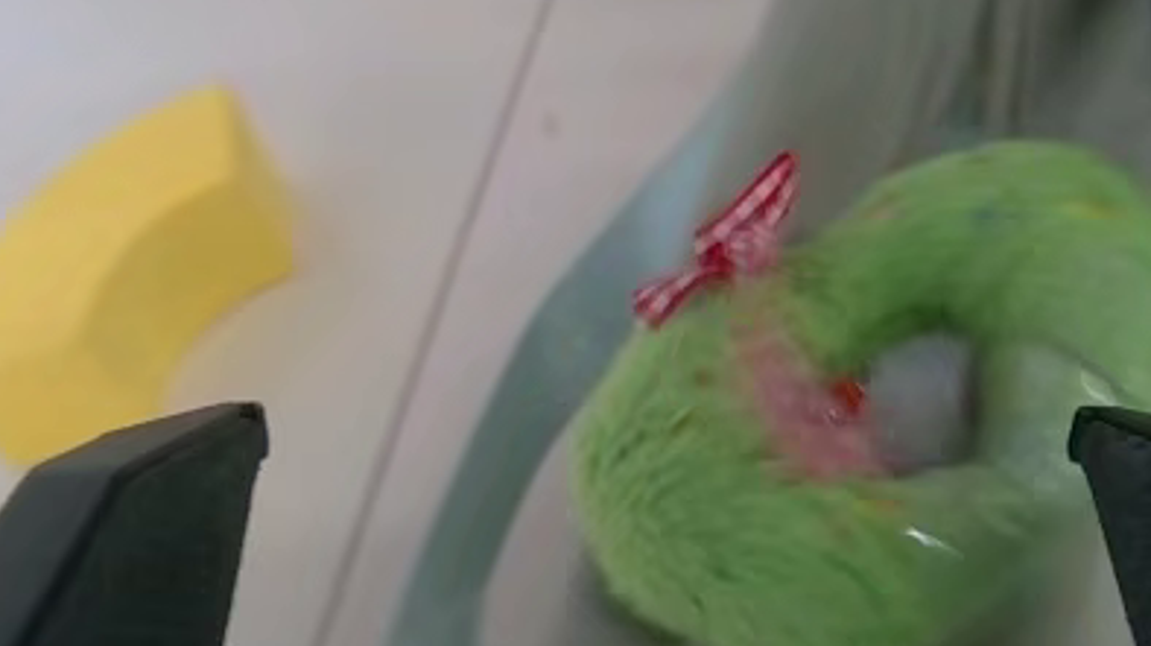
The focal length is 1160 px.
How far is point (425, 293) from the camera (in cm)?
37.4
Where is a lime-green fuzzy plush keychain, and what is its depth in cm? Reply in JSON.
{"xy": [758, 527], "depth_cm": 12.3}
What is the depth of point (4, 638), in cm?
6.2
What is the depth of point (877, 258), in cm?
14.1
